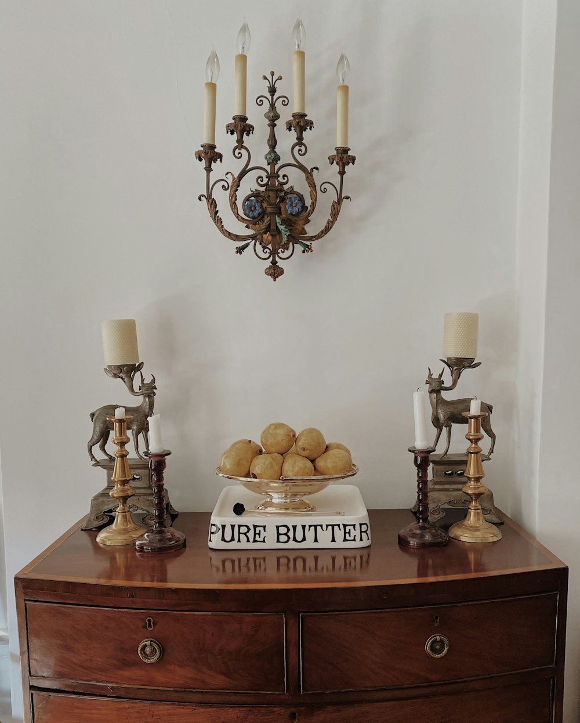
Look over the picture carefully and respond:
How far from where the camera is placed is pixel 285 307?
5.13 feet

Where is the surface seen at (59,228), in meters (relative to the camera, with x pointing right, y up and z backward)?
(-0.64, 0.37, -1.55)

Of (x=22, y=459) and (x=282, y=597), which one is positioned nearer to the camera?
(x=282, y=597)

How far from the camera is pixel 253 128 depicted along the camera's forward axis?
4.63 ft

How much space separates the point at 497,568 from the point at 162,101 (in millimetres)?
1431

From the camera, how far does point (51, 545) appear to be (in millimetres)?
1330

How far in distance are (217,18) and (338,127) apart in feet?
1.52

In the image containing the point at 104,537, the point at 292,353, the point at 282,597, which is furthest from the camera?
the point at 292,353

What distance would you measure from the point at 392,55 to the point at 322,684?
1.54 metres

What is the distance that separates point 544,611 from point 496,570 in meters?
0.14

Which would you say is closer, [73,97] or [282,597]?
[282,597]

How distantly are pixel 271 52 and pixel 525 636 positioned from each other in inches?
60.9

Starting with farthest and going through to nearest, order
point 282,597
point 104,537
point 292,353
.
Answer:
point 292,353 → point 104,537 → point 282,597

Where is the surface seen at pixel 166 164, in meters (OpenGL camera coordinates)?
(-0.34, 0.54, -1.54)

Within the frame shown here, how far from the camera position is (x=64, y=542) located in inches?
53.3

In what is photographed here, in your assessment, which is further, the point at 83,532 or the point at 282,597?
the point at 83,532

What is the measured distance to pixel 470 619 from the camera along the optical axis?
3.70 feet

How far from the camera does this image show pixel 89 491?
1.59 metres

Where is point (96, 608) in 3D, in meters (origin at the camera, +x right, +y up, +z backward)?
(-0.39, -0.50, -1.13)

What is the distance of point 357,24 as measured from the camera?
151 cm

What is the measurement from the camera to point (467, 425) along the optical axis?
154 centimetres

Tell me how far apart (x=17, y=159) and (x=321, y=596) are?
4.52ft

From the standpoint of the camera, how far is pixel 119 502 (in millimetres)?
1321
